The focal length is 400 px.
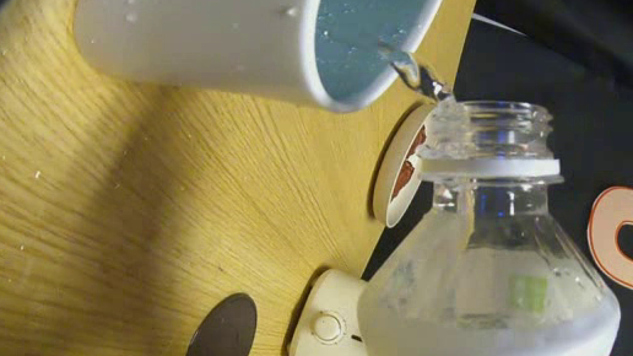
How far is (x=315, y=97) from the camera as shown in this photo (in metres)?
0.07

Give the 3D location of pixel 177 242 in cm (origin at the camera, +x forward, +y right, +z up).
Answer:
(19.9, -7.4, -3.2)

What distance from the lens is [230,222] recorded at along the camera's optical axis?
241 millimetres

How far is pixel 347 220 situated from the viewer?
0.45 metres

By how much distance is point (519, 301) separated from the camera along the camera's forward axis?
61mm

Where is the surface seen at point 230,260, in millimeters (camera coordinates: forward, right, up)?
(251, -57, -55)

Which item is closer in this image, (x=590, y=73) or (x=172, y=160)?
(x=172, y=160)

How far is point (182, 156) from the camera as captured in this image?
184 mm

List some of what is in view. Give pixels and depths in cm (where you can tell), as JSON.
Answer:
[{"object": "white cylinder", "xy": [331, 330], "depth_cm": 35.8}, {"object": "dark round coaster", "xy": [220, 348], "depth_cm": 25.9}, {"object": "white mug", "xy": [231, 1]}, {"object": "wooden table", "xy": [59, 222]}]

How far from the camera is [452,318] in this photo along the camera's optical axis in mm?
63

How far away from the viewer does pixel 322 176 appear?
0.34 metres

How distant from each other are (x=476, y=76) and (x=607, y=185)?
0.42 meters

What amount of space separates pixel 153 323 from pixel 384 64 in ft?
0.58

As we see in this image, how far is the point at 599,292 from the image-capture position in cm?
6.1

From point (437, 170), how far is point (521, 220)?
0.02 meters

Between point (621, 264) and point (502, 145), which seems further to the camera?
point (621, 264)

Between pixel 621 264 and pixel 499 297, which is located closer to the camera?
pixel 499 297

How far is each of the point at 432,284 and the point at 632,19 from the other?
1.04 m
